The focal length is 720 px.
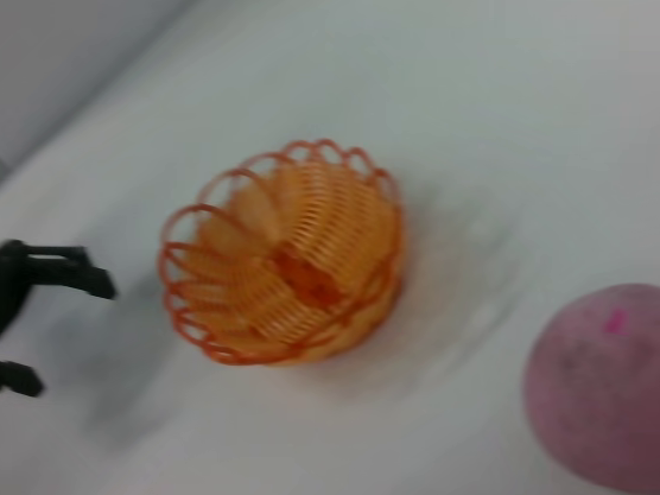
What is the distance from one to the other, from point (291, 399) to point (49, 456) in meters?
0.170

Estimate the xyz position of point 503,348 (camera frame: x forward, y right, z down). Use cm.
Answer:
(29.6, 7.1, 4.1)

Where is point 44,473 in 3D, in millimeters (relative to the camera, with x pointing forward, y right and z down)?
(413, -161, 128)

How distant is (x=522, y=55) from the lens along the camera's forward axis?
0.426 metres

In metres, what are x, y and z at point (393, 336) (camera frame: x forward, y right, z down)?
(0.334, 0.030, 0.041)

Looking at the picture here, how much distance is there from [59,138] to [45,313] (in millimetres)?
343

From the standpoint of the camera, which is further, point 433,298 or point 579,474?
point 433,298

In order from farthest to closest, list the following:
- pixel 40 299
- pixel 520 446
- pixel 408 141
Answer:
pixel 40 299 > pixel 408 141 > pixel 520 446

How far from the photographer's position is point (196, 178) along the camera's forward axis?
0.560 meters

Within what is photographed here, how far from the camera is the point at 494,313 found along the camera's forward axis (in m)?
0.311

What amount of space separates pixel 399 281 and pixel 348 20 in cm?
31.9

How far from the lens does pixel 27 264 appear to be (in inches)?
16.63

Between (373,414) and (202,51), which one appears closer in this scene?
(373,414)

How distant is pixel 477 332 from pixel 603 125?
125 millimetres

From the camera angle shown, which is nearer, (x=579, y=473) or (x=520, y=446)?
(x=579, y=473)

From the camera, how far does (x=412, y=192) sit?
39.7 cm

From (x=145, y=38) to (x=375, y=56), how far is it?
17.79 inches

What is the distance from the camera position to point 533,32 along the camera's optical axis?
435 millimetres

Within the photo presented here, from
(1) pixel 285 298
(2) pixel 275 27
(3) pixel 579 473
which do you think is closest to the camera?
(3) pixel 579 473

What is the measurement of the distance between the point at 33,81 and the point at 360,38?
1.462 ft

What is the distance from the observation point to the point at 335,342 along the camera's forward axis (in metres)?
0.312

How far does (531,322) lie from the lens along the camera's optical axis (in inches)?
11.71

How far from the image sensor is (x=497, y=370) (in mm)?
291
